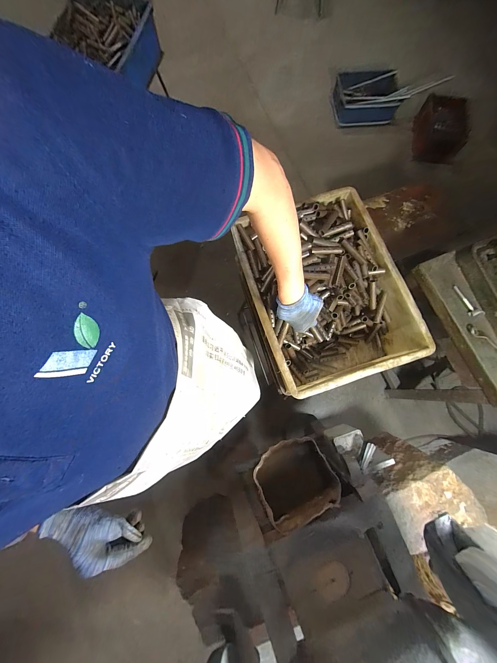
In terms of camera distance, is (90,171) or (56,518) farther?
(56,518)

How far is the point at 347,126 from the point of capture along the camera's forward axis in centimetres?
174.3

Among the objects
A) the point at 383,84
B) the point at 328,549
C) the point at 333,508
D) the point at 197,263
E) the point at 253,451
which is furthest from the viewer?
the point at 383,84

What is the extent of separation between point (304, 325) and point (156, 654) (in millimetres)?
1611

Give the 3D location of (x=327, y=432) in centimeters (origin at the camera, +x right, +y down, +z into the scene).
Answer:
(23.4, 29.7, 68.8)

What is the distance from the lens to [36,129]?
0.108 meters

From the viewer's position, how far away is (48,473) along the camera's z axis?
0.176m

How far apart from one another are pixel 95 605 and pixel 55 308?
1.842 meters

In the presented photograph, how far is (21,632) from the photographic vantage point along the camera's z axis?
3.754 feet

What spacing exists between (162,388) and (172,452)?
0.411 feet

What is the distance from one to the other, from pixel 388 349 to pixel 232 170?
0.635m

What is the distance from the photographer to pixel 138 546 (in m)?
0.359

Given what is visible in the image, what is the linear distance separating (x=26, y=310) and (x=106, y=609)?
1787mm

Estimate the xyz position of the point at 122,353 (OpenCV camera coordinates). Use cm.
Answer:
(-10.4, 1.8, 19.1)

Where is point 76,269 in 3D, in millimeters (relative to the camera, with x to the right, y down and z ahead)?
(-106, -38, 144)

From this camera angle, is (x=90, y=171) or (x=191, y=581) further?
(x=191, y=581)

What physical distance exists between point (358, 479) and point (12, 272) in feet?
2.364

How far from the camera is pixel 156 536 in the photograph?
51.25 inches

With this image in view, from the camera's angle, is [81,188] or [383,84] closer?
[81,188]

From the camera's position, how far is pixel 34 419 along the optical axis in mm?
152

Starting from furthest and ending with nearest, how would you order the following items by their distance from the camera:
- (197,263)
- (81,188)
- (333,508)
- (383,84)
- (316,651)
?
(383,84) → (197,263) → (333,508) → (316,651) → (81,188)

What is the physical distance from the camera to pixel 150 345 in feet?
0.719

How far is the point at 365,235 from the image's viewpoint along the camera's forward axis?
58.8 cm
